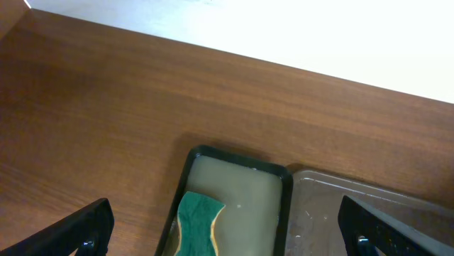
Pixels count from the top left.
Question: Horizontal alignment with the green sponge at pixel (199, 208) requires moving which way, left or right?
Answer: left

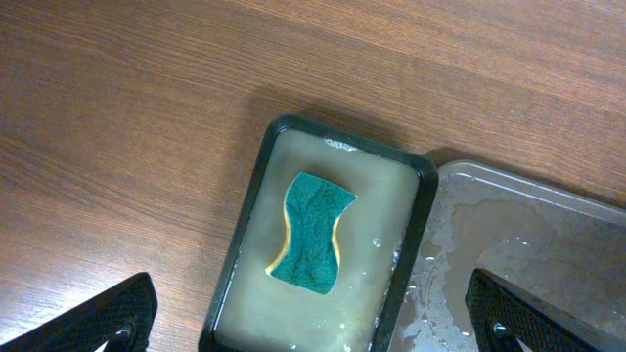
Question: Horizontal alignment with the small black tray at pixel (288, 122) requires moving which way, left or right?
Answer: left

